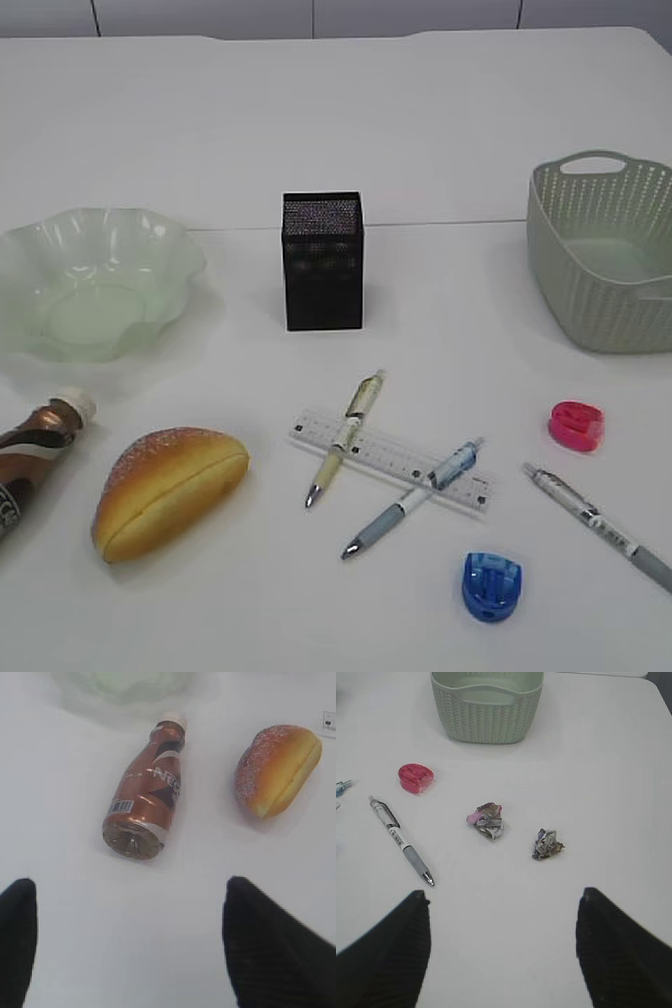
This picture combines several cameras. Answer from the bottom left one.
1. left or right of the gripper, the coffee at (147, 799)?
right
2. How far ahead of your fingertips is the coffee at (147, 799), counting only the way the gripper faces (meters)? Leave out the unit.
0.227
